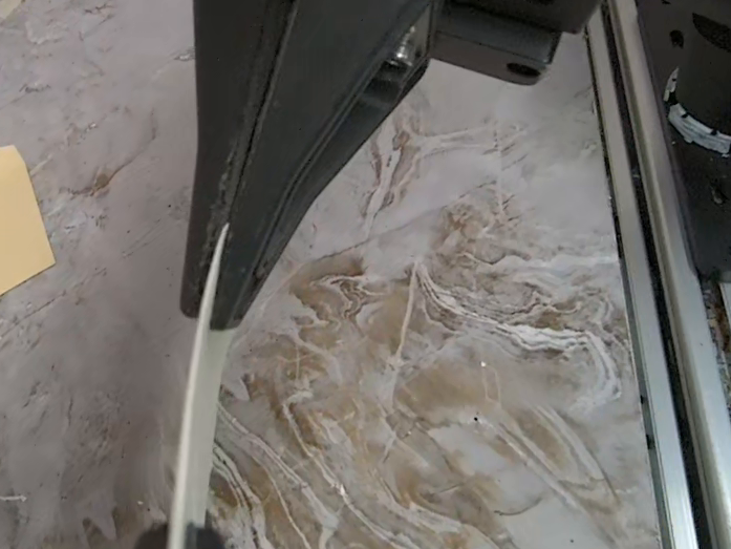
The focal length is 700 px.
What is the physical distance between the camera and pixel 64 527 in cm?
36.1

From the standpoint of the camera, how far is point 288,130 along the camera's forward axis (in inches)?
4.99

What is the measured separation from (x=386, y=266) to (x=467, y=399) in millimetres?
83

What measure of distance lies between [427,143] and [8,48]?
423 millimetres

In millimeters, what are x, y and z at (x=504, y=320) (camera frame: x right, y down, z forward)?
(66, 20, 399)

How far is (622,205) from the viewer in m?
0.429

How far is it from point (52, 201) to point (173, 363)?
17.6cm

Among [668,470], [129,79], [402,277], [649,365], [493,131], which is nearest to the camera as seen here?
[668,470]

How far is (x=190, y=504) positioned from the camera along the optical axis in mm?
99

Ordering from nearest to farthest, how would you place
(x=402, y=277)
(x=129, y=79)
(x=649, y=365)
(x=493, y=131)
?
(x=649, y=365)
(x=402, y=277)
(x=493, y=131)
(x=129, y=79)

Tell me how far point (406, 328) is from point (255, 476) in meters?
0.108

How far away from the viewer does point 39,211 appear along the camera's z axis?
0.485 m

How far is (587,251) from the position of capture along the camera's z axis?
0.416 meters

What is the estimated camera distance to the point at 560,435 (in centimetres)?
36.6

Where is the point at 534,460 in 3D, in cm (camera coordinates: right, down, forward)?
(7.0, 7.6, 36.1)

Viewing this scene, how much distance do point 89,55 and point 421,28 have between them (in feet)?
1.718

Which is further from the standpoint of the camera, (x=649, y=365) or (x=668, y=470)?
(x=649, y=365)

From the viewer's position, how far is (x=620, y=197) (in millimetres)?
431

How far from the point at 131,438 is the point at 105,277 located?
0.356 feet

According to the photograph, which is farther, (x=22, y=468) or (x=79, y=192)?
(x=79, y=192)

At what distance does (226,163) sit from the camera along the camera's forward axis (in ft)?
0.424

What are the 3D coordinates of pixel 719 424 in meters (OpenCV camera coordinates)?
(0.145, 0.057, 0.363)

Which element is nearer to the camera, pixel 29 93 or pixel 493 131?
pixel 493 131
